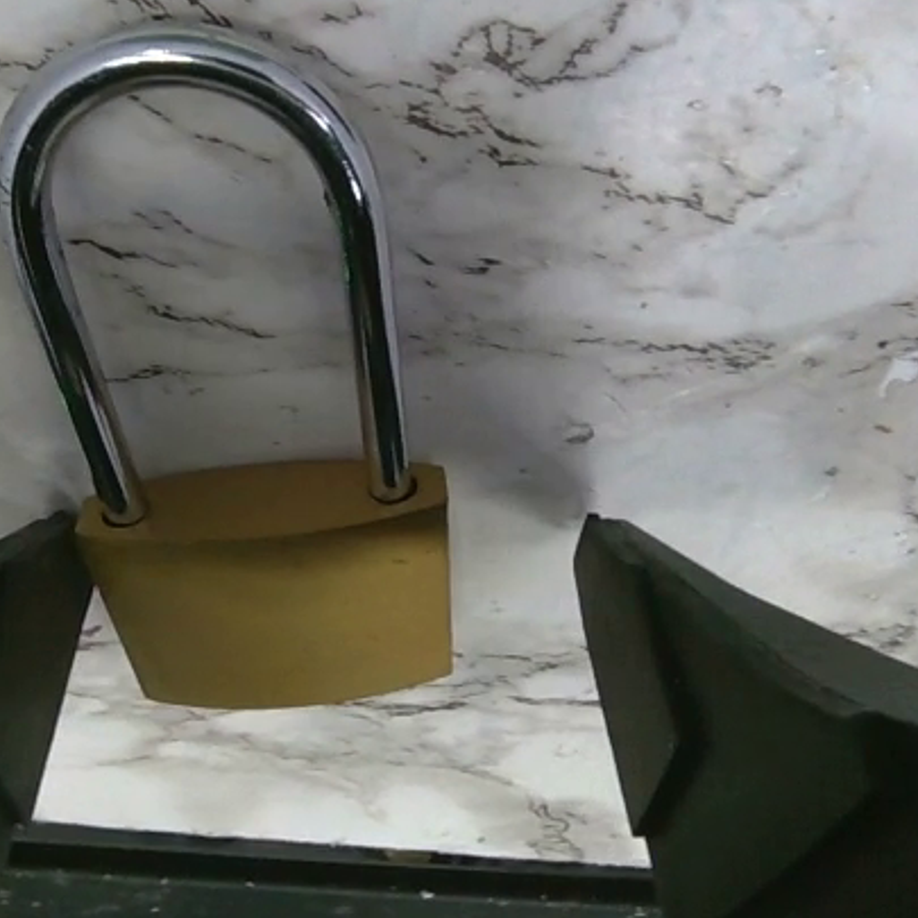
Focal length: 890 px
Q: What width must the gripper clear to close on the brass padlock?
A: 4.7 cm.
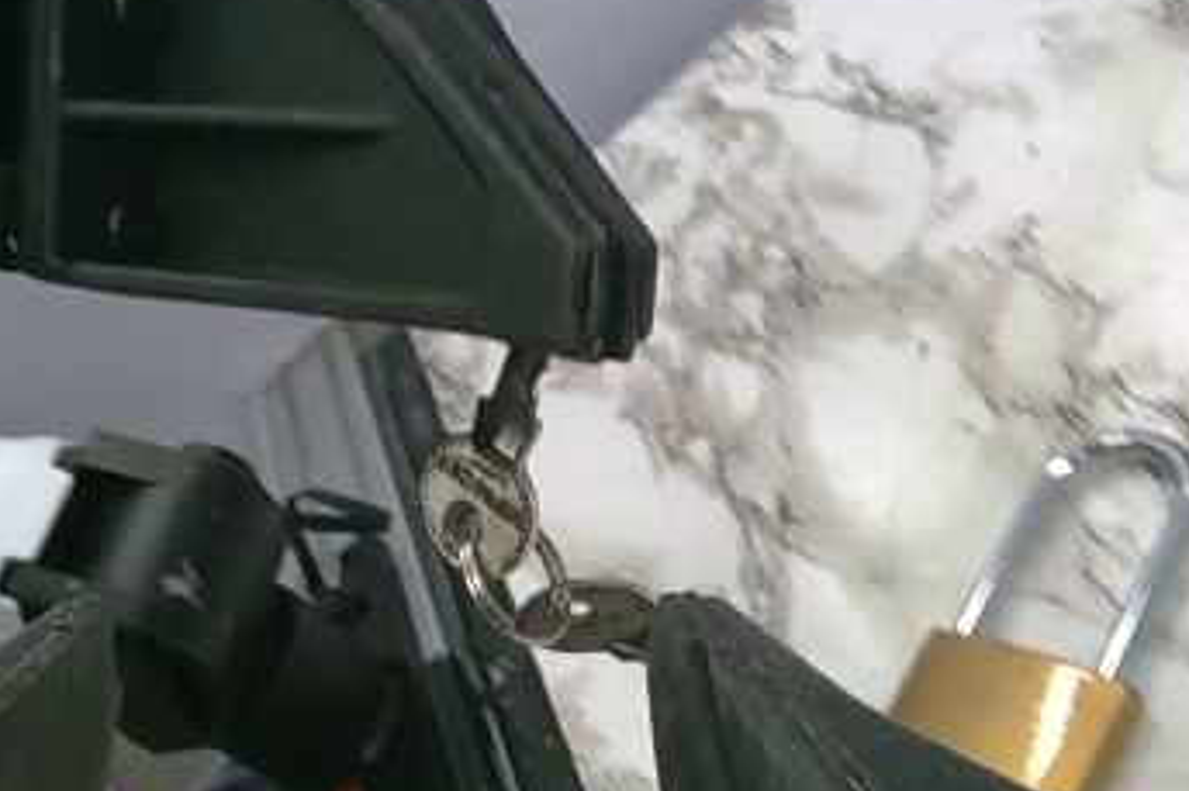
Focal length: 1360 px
Q: What width must the gripper clear to close on the key at pixel (475, 495)?
A: 1.6 cm.
